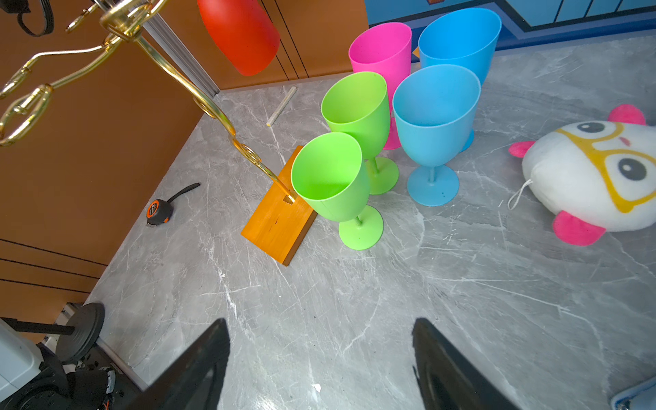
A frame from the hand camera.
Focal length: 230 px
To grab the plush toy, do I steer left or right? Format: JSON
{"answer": "right"}

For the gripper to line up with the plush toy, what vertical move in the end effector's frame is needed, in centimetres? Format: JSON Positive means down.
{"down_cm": -0.9}

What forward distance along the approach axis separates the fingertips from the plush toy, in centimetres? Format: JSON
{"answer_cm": 15.7}

